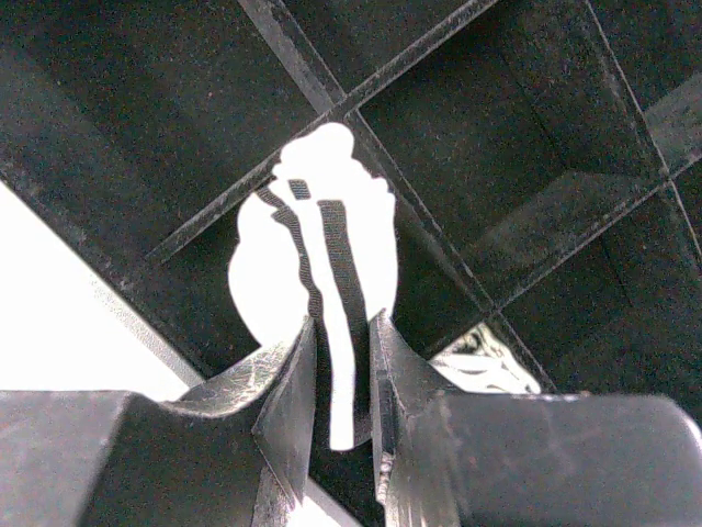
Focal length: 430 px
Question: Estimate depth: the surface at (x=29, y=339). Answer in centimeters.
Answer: Close to 18.2 centimeters.

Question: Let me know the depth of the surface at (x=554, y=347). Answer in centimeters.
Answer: The surface at (x=554, y=347) sits about 22.4 centimeters away.

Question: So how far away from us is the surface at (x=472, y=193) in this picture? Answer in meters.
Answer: About 0.196 meters.

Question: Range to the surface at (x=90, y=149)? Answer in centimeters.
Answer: About 15.3 centimeters from the camera.

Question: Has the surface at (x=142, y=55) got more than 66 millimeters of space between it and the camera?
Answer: Yes.

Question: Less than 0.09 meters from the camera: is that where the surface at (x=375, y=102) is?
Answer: No.

